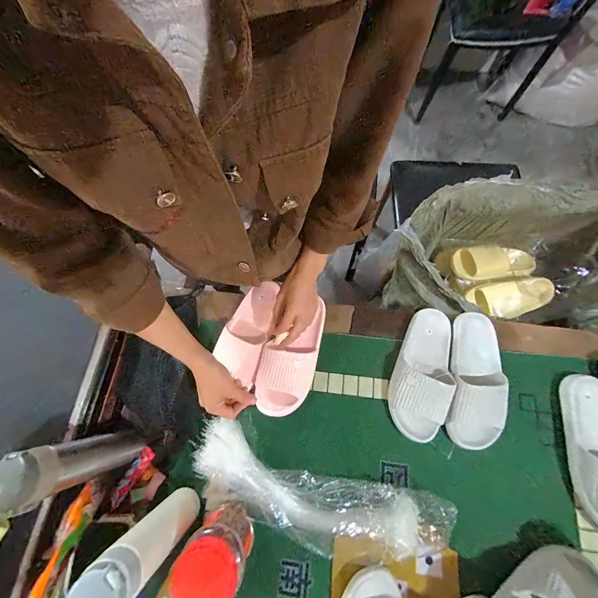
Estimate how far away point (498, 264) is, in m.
0.714
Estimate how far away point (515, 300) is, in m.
0.680
